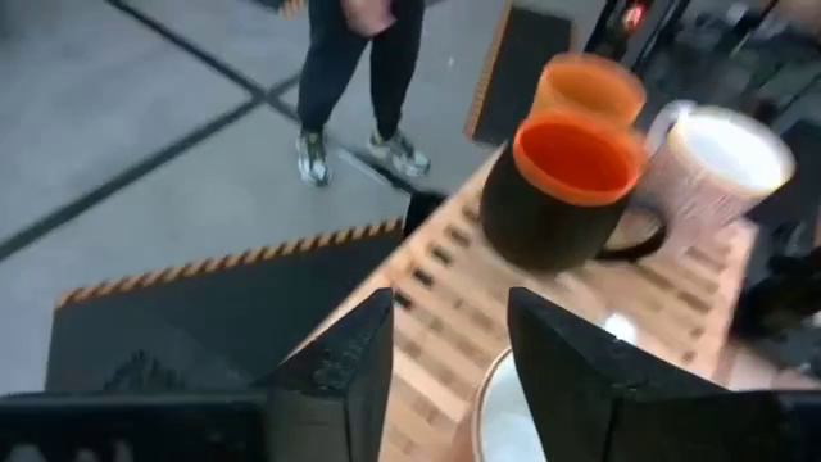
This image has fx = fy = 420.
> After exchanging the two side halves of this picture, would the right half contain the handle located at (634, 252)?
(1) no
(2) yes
(1)
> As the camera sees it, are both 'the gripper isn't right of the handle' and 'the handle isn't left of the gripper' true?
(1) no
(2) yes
(2)
